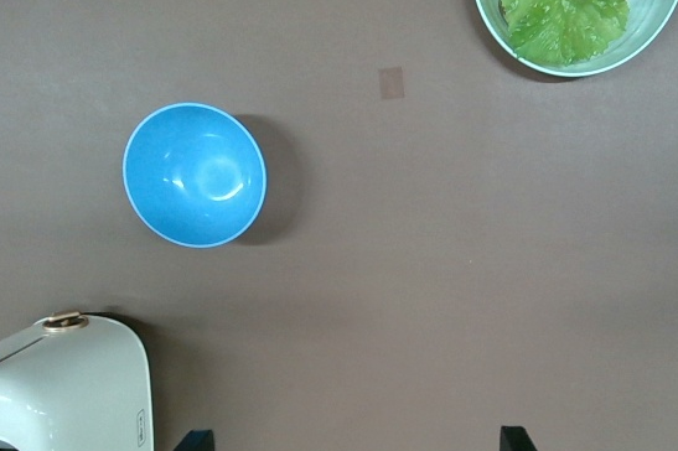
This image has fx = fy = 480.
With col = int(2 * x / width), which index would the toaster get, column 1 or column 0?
column 0
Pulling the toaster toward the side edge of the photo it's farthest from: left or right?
right
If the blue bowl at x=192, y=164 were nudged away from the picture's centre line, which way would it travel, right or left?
left
